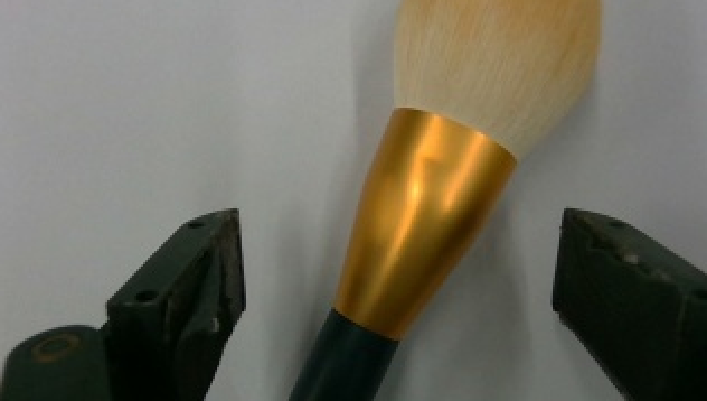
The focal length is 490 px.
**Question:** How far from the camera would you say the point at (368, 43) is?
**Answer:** 14.2 cm

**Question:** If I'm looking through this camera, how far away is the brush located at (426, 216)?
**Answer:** 11.0 cm

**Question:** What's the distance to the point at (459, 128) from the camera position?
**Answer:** 11.2 cm

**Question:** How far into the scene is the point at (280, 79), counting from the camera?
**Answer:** 14.3 cm

